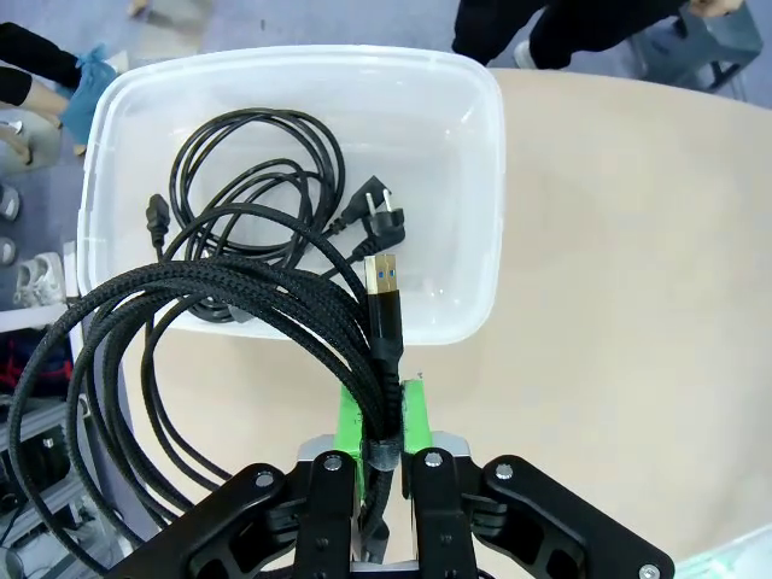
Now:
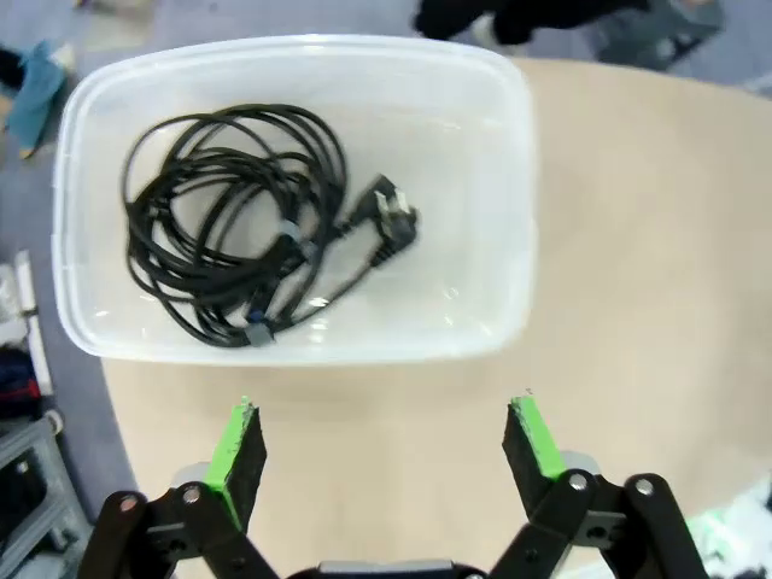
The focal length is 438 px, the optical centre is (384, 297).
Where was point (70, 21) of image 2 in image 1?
[126, 28]
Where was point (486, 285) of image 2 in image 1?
[462, 282]
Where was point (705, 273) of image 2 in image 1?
[711, 292]
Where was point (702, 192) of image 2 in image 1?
[711, 209]
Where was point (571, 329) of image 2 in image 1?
[562, 339]
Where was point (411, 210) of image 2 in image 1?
[398, 210]
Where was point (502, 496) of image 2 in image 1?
hidden
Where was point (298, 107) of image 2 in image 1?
[302, 113]
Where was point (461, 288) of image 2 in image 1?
[450, 290]
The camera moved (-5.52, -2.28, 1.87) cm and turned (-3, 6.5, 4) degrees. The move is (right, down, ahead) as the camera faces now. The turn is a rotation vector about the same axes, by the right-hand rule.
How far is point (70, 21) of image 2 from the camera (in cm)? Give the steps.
In image 1: (126, 28)
Lens distortion: too large to triangulate
Depth by eye ≈ 107.5 cm
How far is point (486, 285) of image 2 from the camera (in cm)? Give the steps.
In image 1: (462, 282)
Lens distortion: small
Corrected for the turn = (462, 282) rotated by (3, -6.5, -4) degrees = (410, 256)
Shift in x = 410 - 486 = -76 px
Pixels from centre = 410 - 384 = 26 px
Depth = (focal length · move right - pixels from centre · move ahead) / shift = (438 · (-5.52) - 26 · 1.87) / (-76) = (-2417.76 - 48.62) / (-76) = -2466.38 / (-76) = 32.5 cm
